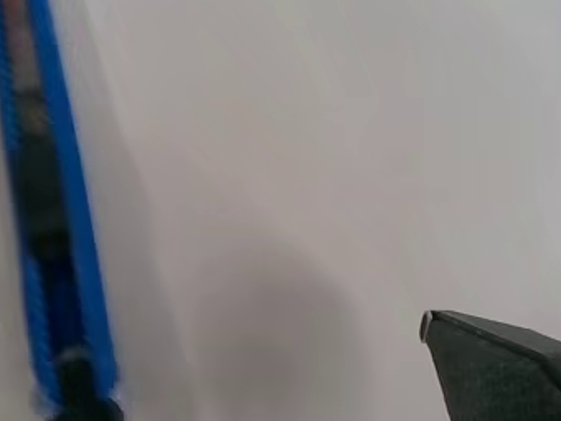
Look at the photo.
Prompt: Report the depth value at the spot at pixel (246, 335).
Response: ~119 millimetres

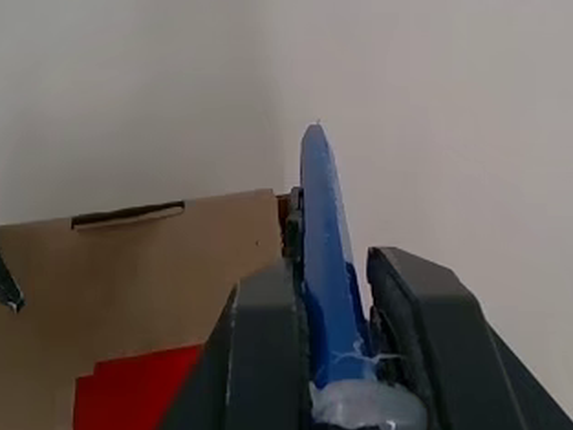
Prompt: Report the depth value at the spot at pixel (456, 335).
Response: ~70 millimetres

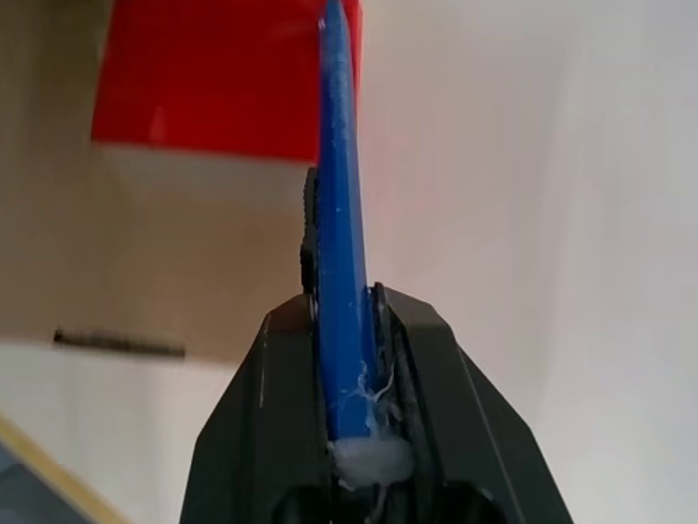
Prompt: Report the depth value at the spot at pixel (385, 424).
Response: ~67 millimetres

